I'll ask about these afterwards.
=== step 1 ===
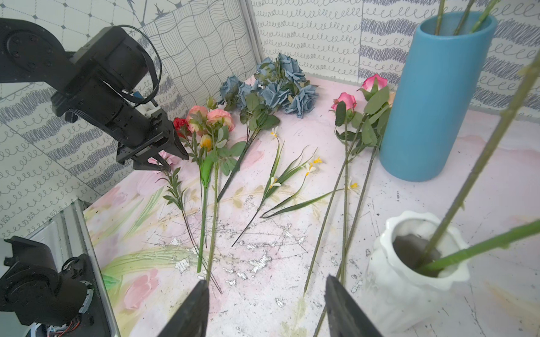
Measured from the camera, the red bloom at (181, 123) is 590 mm away.
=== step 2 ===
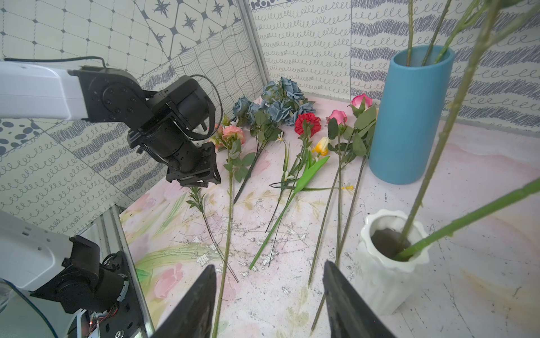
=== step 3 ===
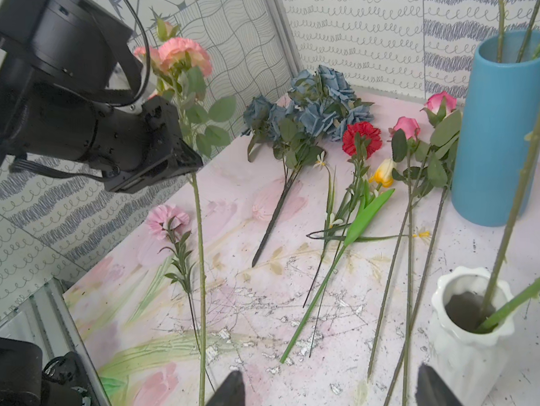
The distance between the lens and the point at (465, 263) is 363 mm.
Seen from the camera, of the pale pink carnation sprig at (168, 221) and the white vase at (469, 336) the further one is the pale pink carnation sprig.
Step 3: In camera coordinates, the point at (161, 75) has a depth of 413 mm.
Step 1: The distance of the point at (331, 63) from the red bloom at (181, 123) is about 467 mm.
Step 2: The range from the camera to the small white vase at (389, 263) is 150 mm.
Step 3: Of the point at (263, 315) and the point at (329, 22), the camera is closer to the point at (263, 315).
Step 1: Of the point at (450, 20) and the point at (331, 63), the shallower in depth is the point at (450, 20).
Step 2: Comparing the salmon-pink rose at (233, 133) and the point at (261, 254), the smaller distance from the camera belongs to the point at (261, 254).
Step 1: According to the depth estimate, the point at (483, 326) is 244 mm from the camera.
